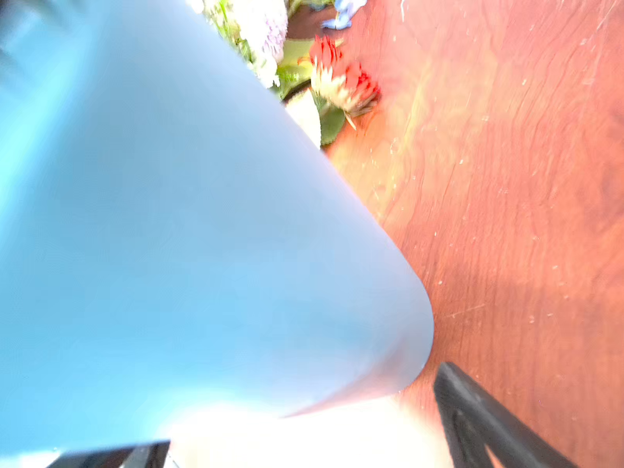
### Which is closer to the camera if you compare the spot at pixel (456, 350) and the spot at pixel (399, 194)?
The spot at pixel (456, 350)

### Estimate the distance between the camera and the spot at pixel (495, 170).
8.2 inches

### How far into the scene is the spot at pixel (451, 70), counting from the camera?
10.2 inches

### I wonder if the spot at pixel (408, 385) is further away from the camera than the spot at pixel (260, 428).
No

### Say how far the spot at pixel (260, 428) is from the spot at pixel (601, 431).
8.4 inches

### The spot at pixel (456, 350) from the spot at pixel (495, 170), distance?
5.2 inches

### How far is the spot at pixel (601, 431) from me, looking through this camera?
5.5 inches

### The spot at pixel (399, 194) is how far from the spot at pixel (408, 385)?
5.6 inches

